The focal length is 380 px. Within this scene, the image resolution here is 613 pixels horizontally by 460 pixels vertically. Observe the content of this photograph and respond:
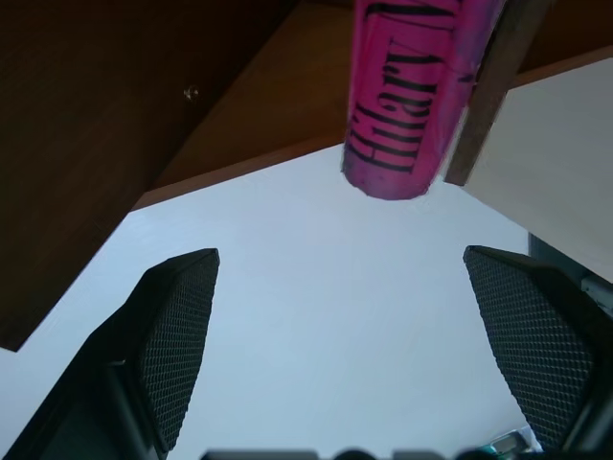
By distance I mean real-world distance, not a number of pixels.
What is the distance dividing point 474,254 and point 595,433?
4.8cm

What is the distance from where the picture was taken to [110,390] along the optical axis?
0.060 metres

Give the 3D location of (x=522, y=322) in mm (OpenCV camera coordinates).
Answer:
(45, 19, 78)

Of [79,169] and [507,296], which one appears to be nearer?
[507,296]

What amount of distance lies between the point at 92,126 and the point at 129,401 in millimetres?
116

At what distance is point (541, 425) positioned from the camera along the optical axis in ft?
0.239

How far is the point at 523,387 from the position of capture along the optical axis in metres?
0.080

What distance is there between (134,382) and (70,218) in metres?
0.106

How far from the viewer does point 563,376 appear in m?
0.066

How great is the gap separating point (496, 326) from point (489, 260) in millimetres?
16

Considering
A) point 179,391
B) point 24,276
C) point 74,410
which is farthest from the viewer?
point 24,276

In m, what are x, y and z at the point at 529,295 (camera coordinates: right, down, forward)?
(0.045, 0.013, 0.076)

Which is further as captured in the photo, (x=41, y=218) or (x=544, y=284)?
(x=41, y=218)

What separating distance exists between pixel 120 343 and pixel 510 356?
8.1 centimetres

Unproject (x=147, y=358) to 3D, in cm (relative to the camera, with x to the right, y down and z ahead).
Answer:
(-2.7, 2.2, 6.4)

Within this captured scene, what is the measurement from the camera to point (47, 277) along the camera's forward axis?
0.140m

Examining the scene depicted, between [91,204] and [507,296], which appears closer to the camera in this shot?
[507,296]

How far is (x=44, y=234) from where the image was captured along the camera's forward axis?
0.440ft

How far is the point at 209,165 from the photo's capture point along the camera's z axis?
0.186 meters

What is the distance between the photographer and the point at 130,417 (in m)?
0.063

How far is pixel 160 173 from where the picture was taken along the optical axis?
180mm

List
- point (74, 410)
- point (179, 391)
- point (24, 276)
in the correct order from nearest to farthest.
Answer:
point (74, 410)
point (179, 391)
point (24, 276)

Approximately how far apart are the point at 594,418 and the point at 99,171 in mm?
165
